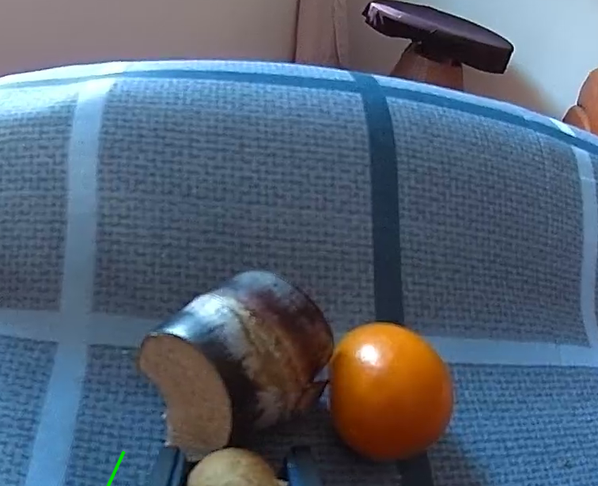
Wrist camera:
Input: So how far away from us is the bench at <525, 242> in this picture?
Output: approximately 184 millimeters
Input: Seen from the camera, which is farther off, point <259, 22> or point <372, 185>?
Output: point <259, 22>
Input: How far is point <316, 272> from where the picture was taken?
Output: approximately 162 millimeters
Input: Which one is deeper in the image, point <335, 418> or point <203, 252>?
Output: point <203, 252>
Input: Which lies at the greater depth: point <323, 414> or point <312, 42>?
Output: point <312, 42>
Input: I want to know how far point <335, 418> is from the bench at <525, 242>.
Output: approximately 113 millimeters
